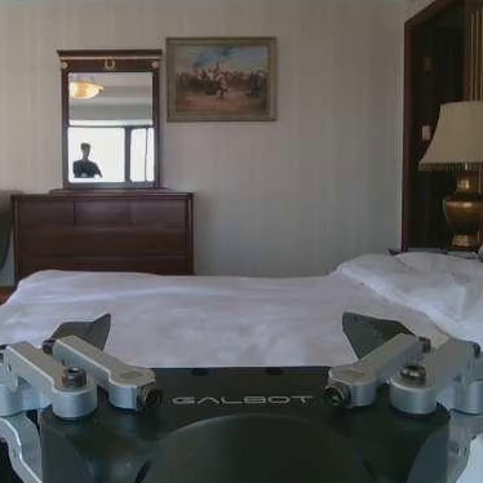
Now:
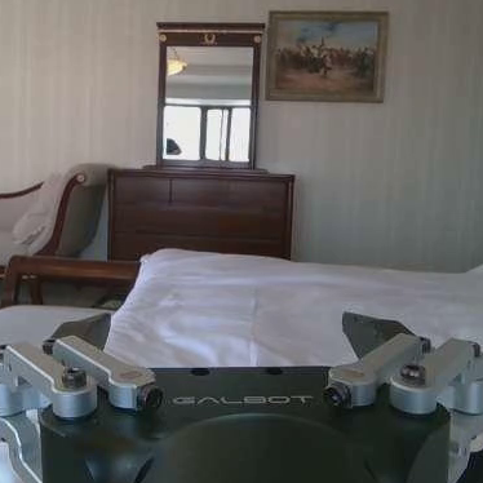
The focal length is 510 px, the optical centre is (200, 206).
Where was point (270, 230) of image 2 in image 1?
[174, 246]
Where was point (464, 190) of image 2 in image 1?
[354, 199]
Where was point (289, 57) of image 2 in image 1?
[187, 81]
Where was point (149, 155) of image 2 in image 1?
[55, 179]
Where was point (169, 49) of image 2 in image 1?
[74, 75]
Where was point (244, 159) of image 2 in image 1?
[149, 179]
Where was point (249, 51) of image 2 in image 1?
[149, 75]
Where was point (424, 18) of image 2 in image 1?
[308, 43]
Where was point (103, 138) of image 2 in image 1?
[10, 165]
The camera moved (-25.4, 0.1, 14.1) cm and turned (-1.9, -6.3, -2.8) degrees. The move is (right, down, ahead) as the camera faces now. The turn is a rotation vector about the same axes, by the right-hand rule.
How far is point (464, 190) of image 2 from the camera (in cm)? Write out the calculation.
Same point in image 1: (354, 199)
Lens distortion: small
Corrected for the turn = (354, 199) rotated by (1.9, 6.3, 2.8) degrees = (418, 191)
Disparity in x = 418 - 464 = -46 px
Pixels from centre = 418 - 200 = 218 px
Depth = (focal length · move right - pixels from centre · move ahead) / disparity = (510 · (-25.4) - 218 · 14.1) / (-46) = (-12954 - 3073.8) / (-46) = -16027.8 / (-46) = 348.4 cm
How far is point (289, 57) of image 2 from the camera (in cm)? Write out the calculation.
Same point in image 1: (187, 81)
Lens distortion: small
Corrected for the turn = (187, 81) rotated by (1.9, 6.3, 2.8) degrees = (250, 63)
Disparity in x = 250 - 289 = -39 px
Pixels from centre = 250 - 200 = 50 px
Depth = (focal length · move right - pixels from centre · move ahead) / disparity = (510 · (-25.4) - 50 · 14.1) / (-39) = (-12954 - 705) / (-39) = -13659 / (-39) = 350.2 cm
